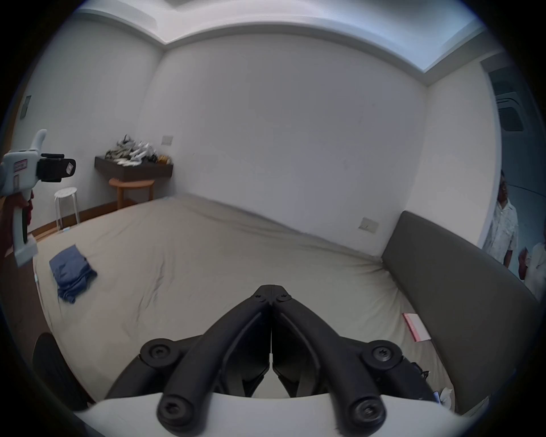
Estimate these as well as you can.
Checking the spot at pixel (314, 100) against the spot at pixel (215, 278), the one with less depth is the spot at pixel (215, 278).
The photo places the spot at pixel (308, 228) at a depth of 136 cm.
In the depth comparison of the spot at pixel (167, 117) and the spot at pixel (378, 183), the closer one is the spot at pixel (378, 183).
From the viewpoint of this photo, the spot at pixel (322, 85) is 101 cm away.
